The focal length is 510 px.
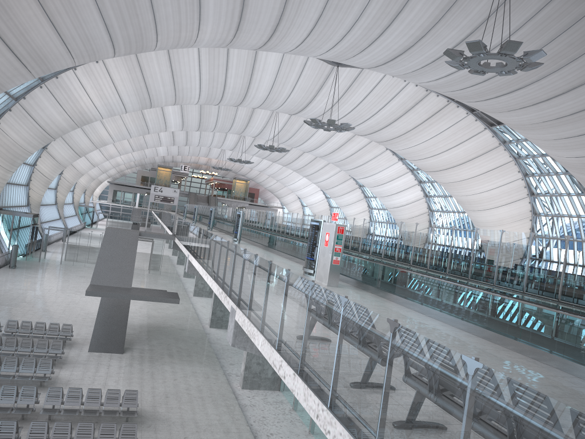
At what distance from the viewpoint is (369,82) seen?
136ft

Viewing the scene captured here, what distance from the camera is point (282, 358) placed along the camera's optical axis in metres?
6.28

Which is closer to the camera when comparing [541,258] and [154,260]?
[541,258]

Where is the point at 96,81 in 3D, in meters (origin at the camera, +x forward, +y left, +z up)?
(37.38, 14.44, 10.18)

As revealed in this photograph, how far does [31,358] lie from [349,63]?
2483cm

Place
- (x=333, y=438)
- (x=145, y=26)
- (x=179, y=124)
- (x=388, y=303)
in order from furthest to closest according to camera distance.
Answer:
(x=179, y=124) > (x=145, y=26) > (x=388, y=303) > (x=333, y=438)

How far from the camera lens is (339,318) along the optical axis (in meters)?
4.81

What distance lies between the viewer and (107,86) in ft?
125

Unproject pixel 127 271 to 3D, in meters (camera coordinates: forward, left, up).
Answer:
(22.69, 7.41, -2.34)

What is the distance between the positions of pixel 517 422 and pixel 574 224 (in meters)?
49.3

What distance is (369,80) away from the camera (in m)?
41.2

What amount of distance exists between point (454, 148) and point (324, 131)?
18.5 meters

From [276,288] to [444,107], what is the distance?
39.9 metres

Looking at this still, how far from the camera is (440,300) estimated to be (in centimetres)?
1136

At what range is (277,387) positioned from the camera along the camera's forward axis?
20.2m

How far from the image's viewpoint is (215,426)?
15.8m

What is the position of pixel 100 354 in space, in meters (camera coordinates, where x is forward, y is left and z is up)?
(21.35, 8.08, -5.67)

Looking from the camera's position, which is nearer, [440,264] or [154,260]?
[440,264]

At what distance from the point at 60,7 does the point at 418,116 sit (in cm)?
3139

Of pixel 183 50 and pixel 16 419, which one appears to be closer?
pixel 16 419

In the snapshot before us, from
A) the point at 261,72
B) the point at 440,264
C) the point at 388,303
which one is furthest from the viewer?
the point at 261,72

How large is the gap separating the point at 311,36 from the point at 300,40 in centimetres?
88

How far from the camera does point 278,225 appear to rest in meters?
31.3
